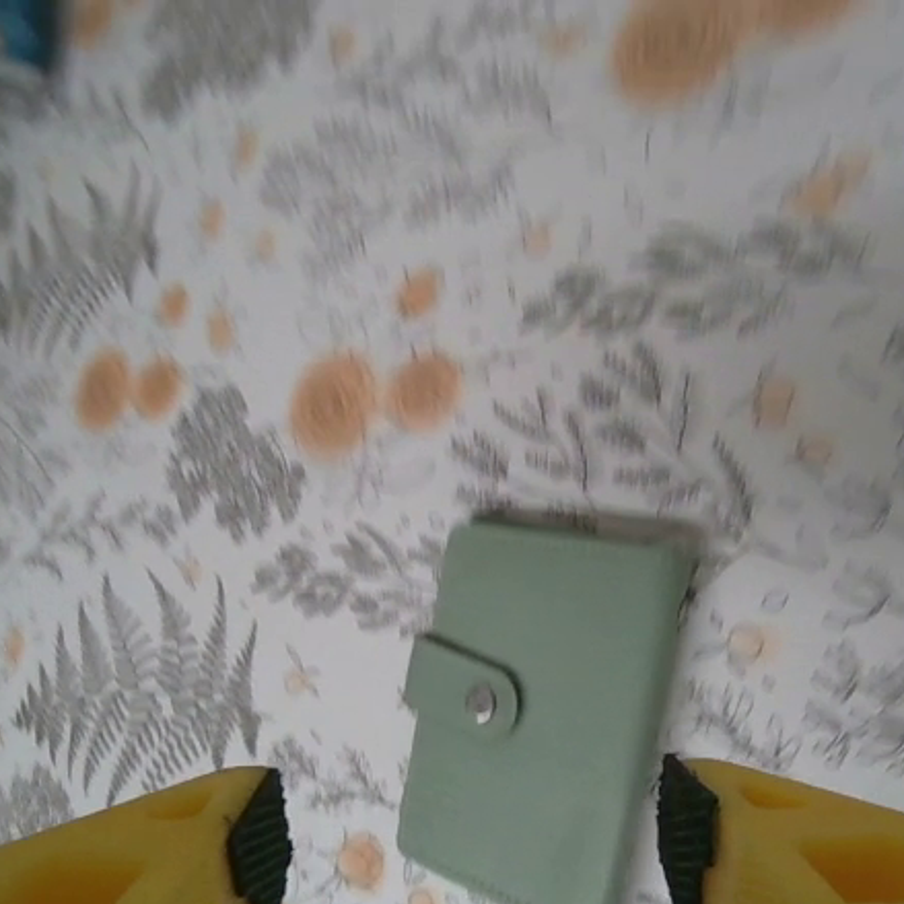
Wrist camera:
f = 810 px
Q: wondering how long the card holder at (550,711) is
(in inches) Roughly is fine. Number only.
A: 4
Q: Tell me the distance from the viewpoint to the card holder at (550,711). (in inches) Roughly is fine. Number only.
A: 9
